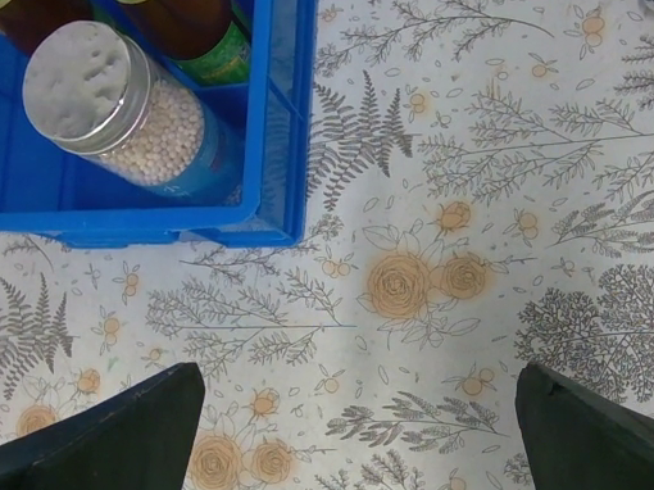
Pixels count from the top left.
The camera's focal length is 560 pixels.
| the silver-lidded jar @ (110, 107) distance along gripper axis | 0.134 m |
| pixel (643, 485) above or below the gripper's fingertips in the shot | below |
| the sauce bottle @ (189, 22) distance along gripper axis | 0.218 m |
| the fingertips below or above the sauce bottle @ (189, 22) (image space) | below |
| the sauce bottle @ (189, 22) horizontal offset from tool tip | left: 0.089 m |
